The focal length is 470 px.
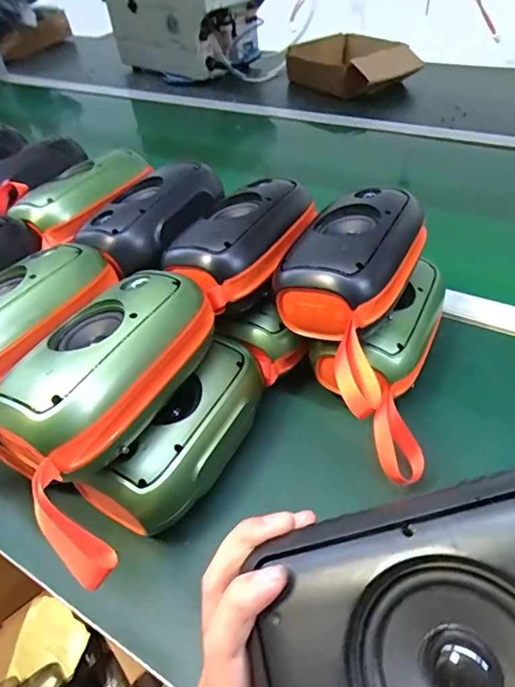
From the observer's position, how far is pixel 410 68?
913 millimetres

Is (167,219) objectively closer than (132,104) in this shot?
Yes

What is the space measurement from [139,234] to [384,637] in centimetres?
35.2

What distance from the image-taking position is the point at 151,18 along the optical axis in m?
1.026

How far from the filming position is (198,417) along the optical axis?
34.6 cm

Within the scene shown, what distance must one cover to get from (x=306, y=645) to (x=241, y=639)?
0.026m

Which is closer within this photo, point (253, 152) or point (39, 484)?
point (39, 484)

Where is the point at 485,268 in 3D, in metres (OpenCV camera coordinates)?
(0.577, -0.192, 1.181)

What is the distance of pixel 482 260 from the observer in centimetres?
116.7

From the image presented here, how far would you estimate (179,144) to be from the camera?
1.268 meters

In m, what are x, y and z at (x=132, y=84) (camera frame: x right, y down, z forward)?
(-0.313, -0.646, 1.157)

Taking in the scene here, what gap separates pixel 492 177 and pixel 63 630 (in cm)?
128.0

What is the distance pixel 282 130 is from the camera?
118.9 centimetres

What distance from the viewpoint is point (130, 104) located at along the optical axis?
120.5cm

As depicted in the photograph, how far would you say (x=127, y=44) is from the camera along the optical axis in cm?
112.7

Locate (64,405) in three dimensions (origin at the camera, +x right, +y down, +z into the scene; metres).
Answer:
(-0.112, 0.036, 0.275)

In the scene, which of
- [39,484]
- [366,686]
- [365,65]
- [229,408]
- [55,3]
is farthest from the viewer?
[55,3]

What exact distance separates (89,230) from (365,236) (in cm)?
24.5

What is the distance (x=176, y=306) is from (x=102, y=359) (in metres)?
0.066

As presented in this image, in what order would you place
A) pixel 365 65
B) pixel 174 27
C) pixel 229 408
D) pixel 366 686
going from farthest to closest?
1. pixel 174 27
2. pixel 365 65
3. pixel 229 408
4. pixel 366 686

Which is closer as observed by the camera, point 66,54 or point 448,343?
point 448,343

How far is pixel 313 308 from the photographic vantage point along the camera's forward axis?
34.7 cm

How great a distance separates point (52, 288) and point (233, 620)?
27.4 centimetres
